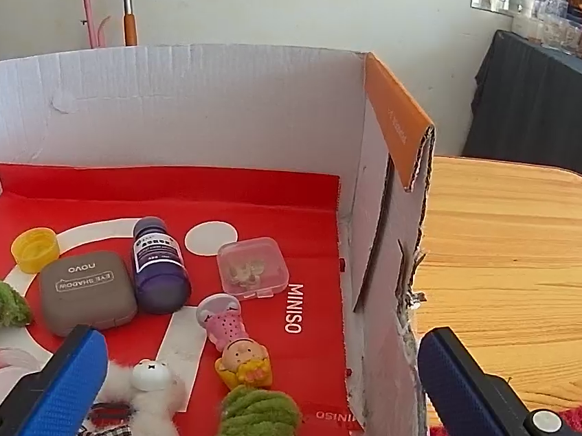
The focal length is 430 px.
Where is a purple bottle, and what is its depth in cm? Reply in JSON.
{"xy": [161, 265], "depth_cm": 19.0}
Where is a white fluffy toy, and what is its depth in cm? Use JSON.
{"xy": [143, 430], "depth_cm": 12.2}
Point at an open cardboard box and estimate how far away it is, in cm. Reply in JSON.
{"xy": [161, 100], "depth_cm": 22.7}
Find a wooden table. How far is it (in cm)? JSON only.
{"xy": [539, 258], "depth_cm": 23.1}
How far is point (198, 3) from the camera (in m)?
1.105
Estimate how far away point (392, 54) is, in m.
1.218
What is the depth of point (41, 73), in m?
0.215
